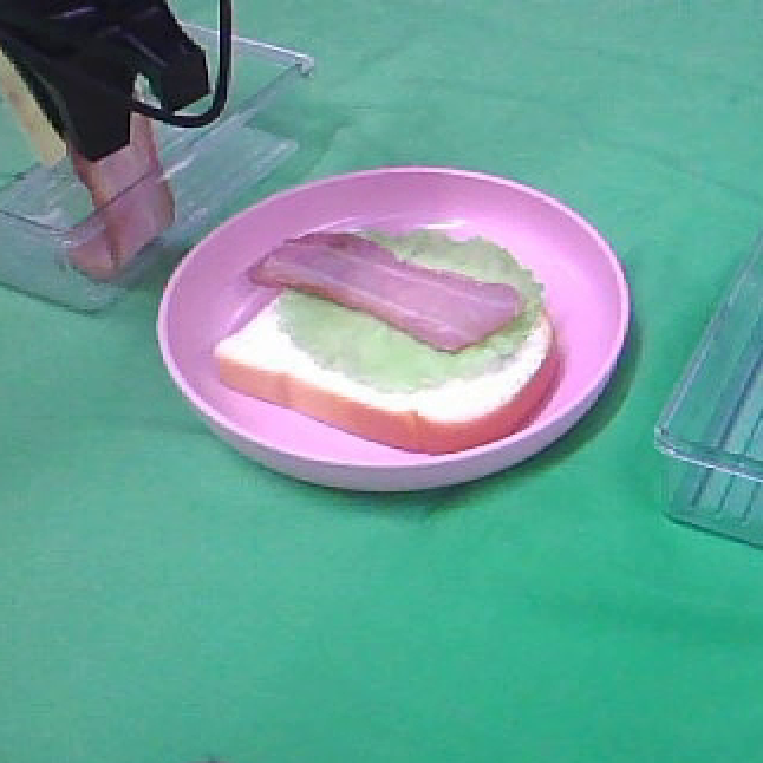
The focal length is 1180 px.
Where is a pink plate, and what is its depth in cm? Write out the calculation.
Pixel: (211, 296)
Endpoints: (159, 329), (624, 329)
Size in the image = 624 − 159 = 465 px
Real size ≈ 20.1 cm
Depth = focal length × real size ÷ size in the image = 1180 × 20.1 ÷ 465 = 51.0 cm
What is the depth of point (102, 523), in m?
0.474
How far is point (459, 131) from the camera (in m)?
0.671
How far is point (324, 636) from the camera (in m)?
0.438
